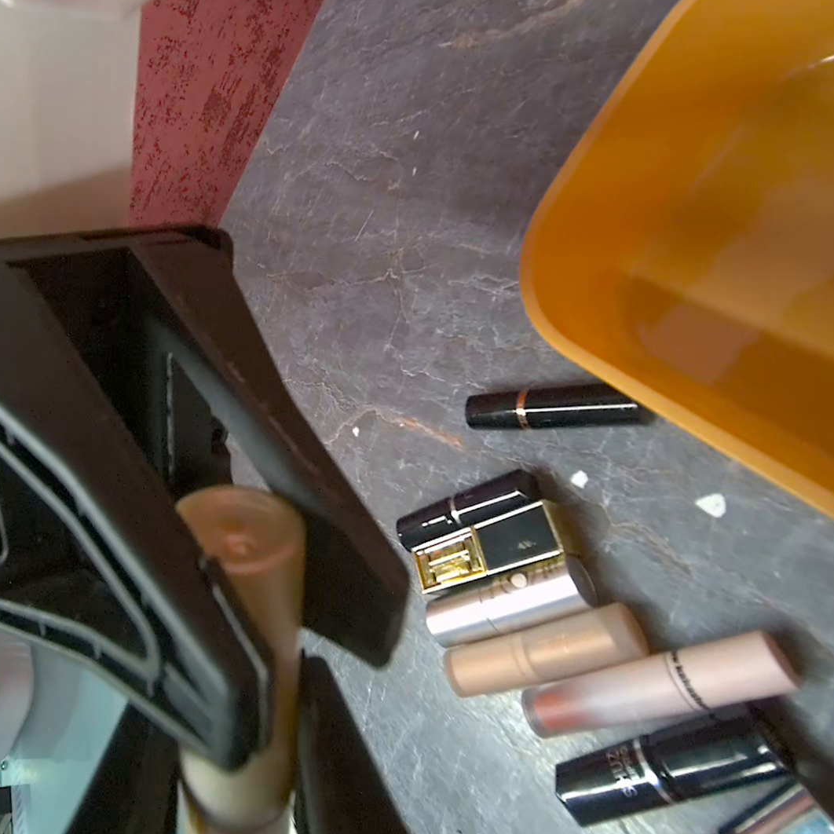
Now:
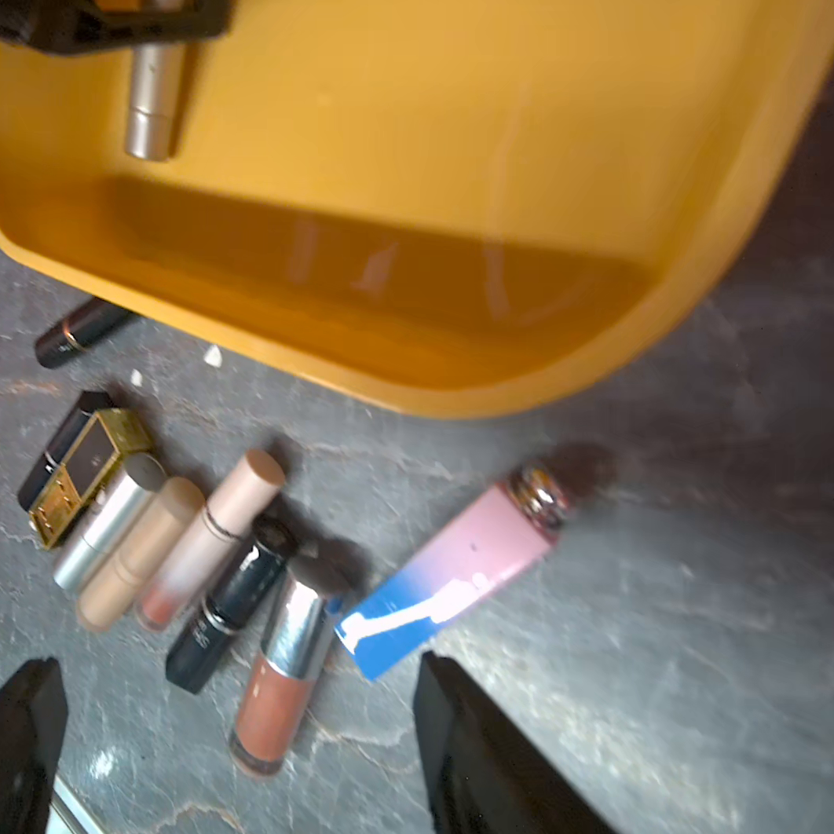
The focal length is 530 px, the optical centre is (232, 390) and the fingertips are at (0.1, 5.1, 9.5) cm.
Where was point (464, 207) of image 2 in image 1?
out of view
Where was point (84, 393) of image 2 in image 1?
[511, 467]
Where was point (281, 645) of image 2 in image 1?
out of view
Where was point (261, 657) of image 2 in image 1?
out of view
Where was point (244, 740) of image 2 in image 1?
out of view
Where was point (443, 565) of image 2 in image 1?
out of view
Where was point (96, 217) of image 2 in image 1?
[619, 312]
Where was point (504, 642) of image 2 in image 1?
out of view
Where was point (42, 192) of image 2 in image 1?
[578, 267]
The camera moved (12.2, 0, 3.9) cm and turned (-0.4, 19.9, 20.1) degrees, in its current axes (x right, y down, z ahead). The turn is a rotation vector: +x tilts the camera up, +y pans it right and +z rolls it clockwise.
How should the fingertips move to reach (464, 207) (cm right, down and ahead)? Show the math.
Same point in image 1: out of view, so can't triangulate
Depth by eye ≈ 16.4 cm
Right of the camera ≈ 7.2 cm
Down from the camera ≈ -5.3 cm
From the fingertips = (right, down, depth) - fingertips = (7.2, -5.3, 16.4) - (0.1, 5.1, 9.5) = (7.1, -10.4, 6.9) cm
If I closed now, would that point be between the fingertips? no
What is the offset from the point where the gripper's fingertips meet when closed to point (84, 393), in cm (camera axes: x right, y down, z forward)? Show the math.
Same point in image 1: (511, 467)
Lens distortion: small
Without the rotation = (511, 467) rotated by (0.4, -19.9, -20.1) degrees = (316, 395)
Disparity in x = 316 - 84 = 232 px
Pixels from centre = 316 - 232 = 84 px
Depth = (focal length × move right - pixels from centre × move ahead) / disparity = (530 × 12.2 - 84 × 3.9) / 232 = (6466 - 327.6) / 232 = 6138.4 / 232 = 26.5 cm
Right of the camera = (x - centre x) × depth / focal length = (84 - 232) × 26.5 / 530 = -7.4 cm
Down from the camera = (y - centre y) × depth / focal length = (393 - 390) × 26.5 / 530 = 0.1 cm
From the fingertips = (right, down, depth) - fingertips = (-7.4, 0.1, 26.5) - (0.1, 5.1, 9.5) = (-7.5, -5.0, 17.0) cm
If I closed now, would that point be between the fingertips? no
